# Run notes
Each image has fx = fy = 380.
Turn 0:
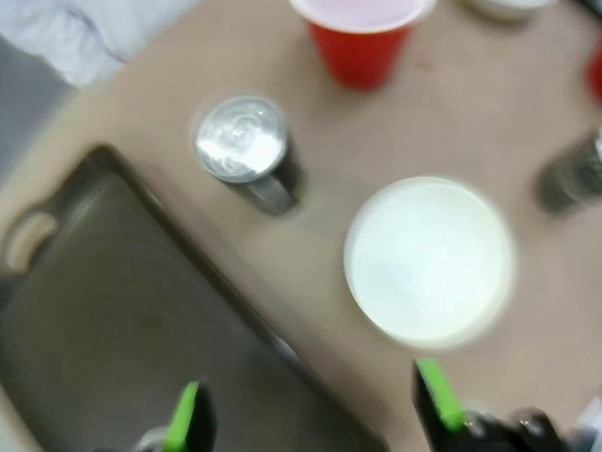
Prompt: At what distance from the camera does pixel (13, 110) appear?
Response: The z-distance from the camera to pixel (13, 110) is 1228 mm.

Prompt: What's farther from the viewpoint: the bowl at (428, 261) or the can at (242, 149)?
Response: For the bowl at (428, 261) versus the can at (242, 149), the deeper object is the bowl.

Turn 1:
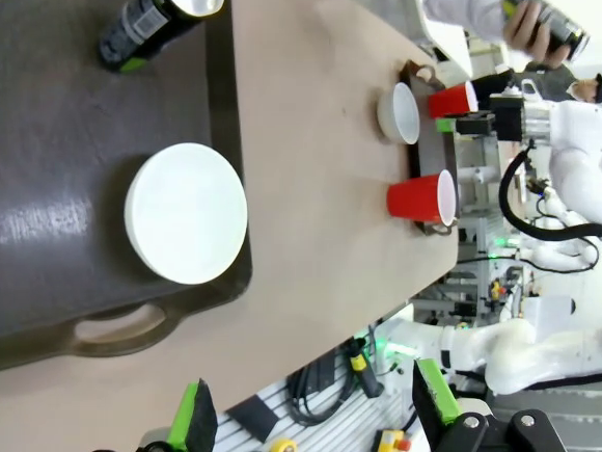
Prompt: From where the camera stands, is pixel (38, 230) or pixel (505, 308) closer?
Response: Of pixel (38, 230) and pixel (505, 308), the lower depth value goes to pixel (38, 230).

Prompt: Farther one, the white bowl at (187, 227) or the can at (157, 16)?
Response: Between the white bowl at (187, 227) and the can at (157, 16), the one lying at greater depth is the white bowl.

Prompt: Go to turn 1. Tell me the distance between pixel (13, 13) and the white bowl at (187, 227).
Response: The 3D distance between pixel (13, 13) and the white bowl at (187, 227) comes to 238 mm.

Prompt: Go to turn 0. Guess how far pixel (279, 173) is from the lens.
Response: From where the picture was taken, pixel (279, 173) is about 214 mm away.

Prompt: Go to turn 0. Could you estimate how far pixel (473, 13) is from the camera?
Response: Seen from the camera, pixel (473, 13) lies at a depth of 318 mm.

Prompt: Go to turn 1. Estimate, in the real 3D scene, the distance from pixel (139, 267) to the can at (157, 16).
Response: Measured in 3D, the distance from pixel (139, 267) to the can at (157, 16) is 205 mm.

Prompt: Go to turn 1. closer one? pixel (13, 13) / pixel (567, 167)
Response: Of pixel (13, 13) and pixel (567, 167), nearest the camera position is pixel (13, 13).

